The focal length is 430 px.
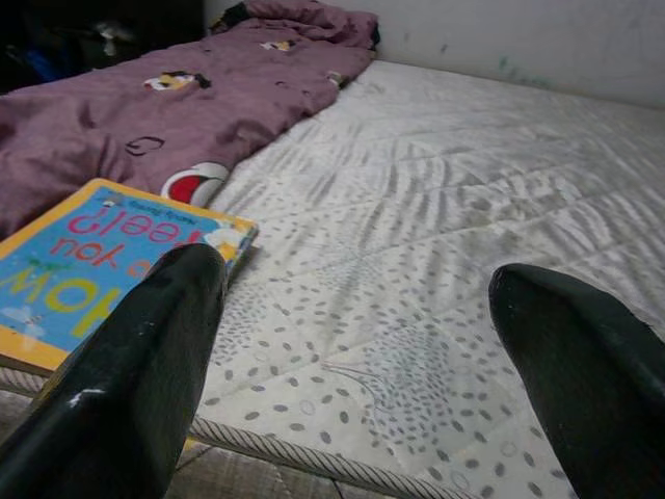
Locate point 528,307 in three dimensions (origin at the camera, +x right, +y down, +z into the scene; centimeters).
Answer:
(3.9, 1.2, 8.6)

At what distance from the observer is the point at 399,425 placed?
26.6cm

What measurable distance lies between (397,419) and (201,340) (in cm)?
21.6

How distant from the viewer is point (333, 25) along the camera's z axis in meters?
1.247

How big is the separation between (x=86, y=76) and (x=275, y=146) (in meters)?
0.406

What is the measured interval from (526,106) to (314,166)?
728 millimetres

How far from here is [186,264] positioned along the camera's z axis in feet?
0.278

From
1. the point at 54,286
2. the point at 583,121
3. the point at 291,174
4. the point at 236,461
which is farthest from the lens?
the point at 583,121

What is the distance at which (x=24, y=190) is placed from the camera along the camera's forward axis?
0.355 metres

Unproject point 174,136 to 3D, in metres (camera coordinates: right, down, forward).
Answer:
(-0.204, -0.143, 0.533)

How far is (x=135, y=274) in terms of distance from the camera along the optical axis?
1.059 feet

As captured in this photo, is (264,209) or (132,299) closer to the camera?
(132,299)

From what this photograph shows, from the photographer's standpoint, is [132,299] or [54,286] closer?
[132,299]

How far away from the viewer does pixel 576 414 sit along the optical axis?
0.229 ft

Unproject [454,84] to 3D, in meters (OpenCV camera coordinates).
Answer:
(0.327, -0.457, 1.167)

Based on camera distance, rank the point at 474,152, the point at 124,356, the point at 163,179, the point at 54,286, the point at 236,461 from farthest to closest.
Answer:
the point at 474,152, the point at 163,179, the point at 54,286, the point at 236,461, the point at 124,356

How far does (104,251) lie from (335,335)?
195mm

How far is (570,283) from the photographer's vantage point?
0.269ft

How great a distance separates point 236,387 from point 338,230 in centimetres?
22.2

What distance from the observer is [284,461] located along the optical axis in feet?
0.786

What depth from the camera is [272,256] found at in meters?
0.404

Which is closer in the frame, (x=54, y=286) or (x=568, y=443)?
(x=568, y=443)

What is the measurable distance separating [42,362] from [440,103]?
91.7 cm
